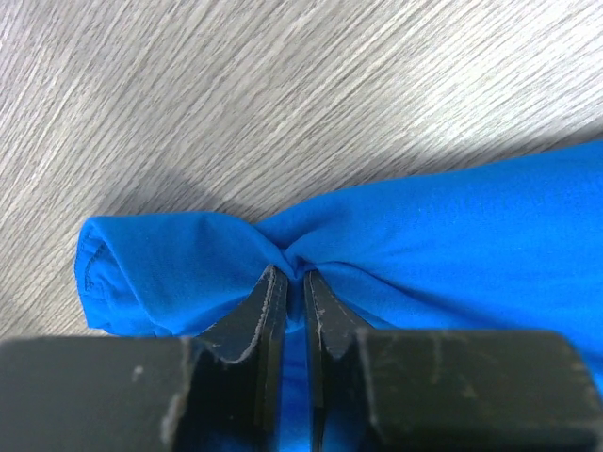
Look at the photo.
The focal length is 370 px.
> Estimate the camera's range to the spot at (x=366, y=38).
0.118 metres
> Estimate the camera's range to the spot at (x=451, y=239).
0.128 metres
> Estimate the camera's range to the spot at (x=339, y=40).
0.120 metres
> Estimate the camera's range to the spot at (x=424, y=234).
0.129 metres
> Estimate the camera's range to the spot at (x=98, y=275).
0.161 metres
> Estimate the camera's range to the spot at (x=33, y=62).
0.145 metres
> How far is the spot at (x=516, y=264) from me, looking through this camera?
0.130 metres
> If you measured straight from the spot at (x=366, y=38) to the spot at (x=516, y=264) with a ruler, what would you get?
0.093 metres
